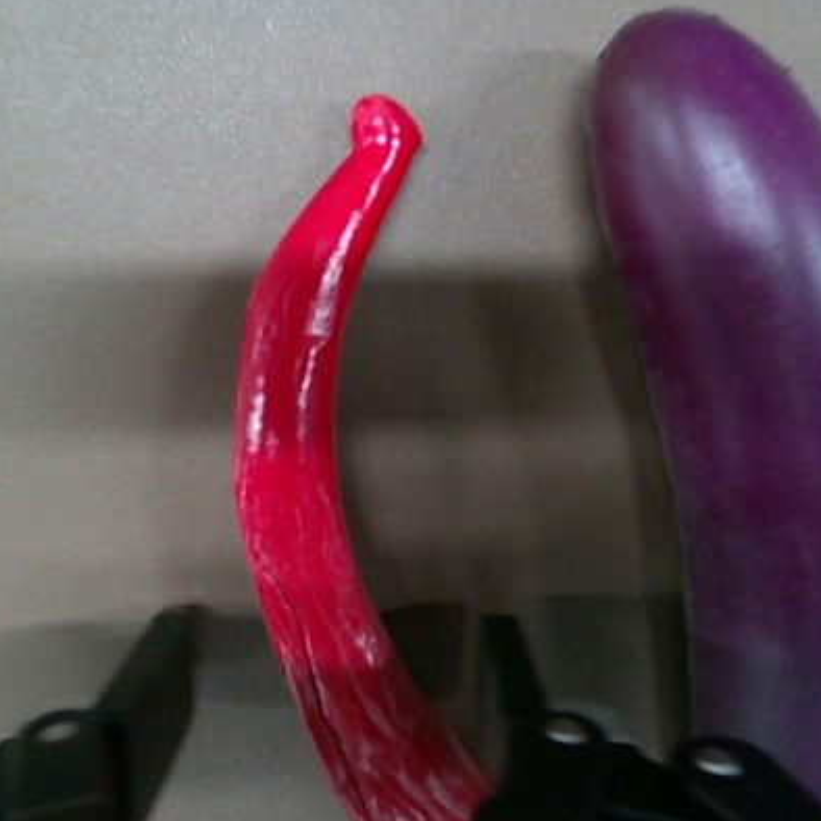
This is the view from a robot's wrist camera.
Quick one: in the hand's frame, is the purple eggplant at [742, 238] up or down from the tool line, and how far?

up: 8.2 cm

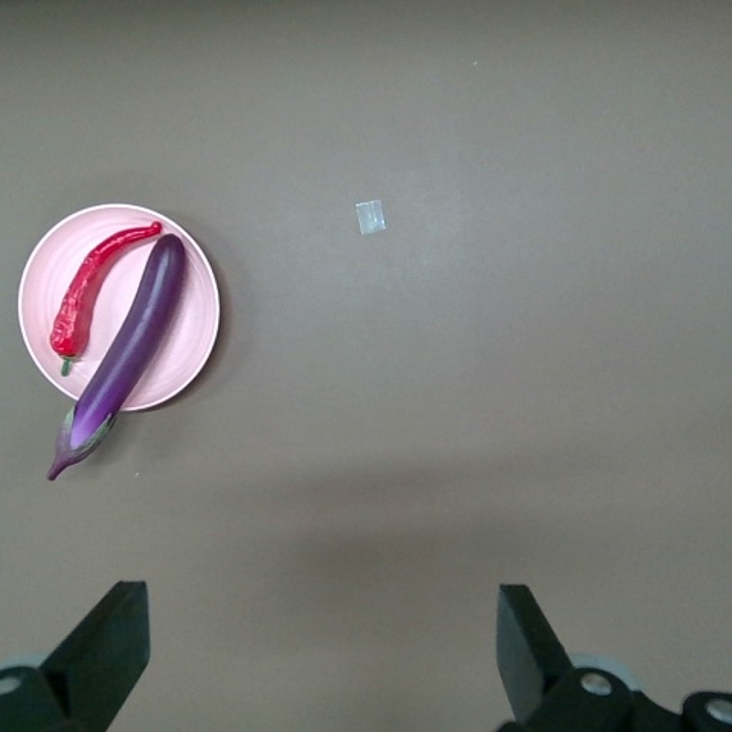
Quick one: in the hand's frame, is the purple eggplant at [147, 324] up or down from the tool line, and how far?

up: 7.3 cm

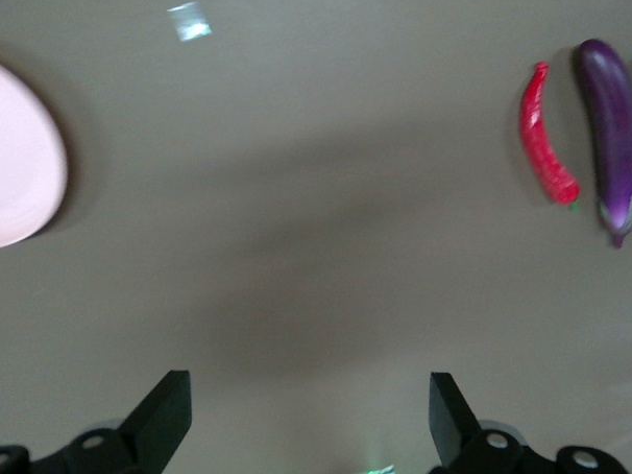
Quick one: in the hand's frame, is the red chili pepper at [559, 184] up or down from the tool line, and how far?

up: 8.6 cm

